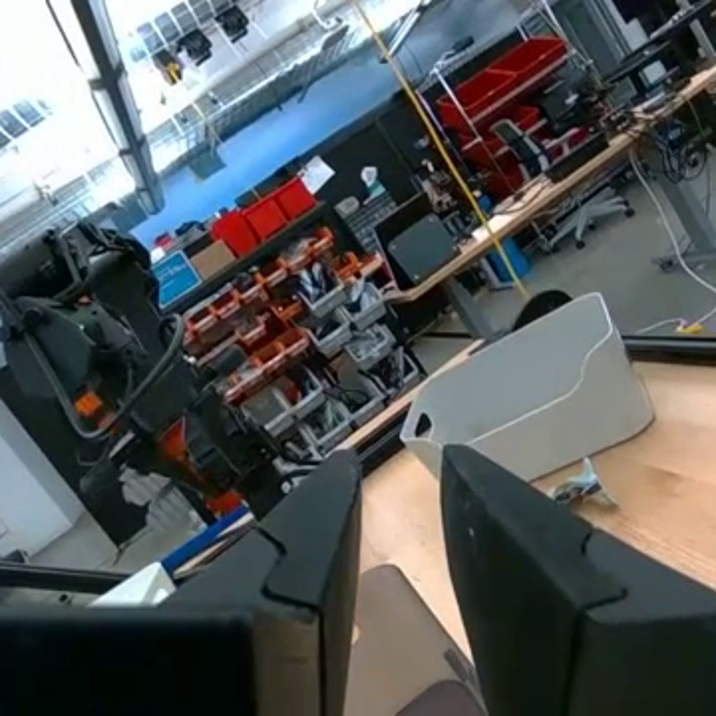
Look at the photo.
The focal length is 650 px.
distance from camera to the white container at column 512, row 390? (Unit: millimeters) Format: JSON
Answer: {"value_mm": 625}
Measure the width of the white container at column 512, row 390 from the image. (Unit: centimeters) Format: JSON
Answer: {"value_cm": 18.0}
